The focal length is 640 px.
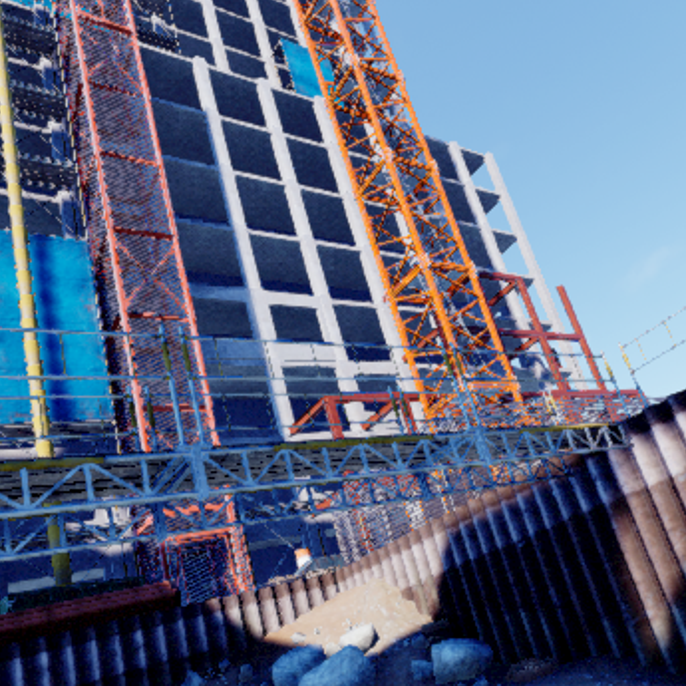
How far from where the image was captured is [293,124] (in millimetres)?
46218

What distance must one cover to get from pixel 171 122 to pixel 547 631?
115ft

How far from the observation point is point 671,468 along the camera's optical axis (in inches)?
390

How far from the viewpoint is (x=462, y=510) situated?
46.8ft

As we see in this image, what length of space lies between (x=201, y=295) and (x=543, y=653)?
2416 centimetres

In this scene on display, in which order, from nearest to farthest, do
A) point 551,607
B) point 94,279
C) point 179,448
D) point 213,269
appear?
point 179,448, point 551,607, point 94,279, point 213,269

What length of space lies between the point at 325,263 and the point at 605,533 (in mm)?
30534

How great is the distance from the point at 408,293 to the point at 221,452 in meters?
39.3

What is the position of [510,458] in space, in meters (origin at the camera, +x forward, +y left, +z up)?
(8.81, -2.43, -1.68)

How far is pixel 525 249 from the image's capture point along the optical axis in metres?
49.0

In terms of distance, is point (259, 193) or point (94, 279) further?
point (259, 193)

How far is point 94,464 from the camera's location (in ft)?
20.2

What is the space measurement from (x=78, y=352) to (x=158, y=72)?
72.6 feet

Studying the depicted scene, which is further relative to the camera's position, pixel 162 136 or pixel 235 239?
pixel 162 136

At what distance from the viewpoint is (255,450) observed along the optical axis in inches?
275

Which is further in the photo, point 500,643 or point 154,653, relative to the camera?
point 154,653

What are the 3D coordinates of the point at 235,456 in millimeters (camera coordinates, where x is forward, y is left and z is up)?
(7273, 1158, -1305)

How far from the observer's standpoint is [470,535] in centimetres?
1400

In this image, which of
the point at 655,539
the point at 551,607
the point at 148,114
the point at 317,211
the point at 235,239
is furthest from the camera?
the point at 317,211

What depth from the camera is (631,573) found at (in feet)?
34.1

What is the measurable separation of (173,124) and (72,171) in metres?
10.1

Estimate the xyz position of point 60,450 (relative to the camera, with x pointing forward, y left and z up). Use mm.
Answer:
(25190, 10341, -4179)

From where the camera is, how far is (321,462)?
8337 millimetres
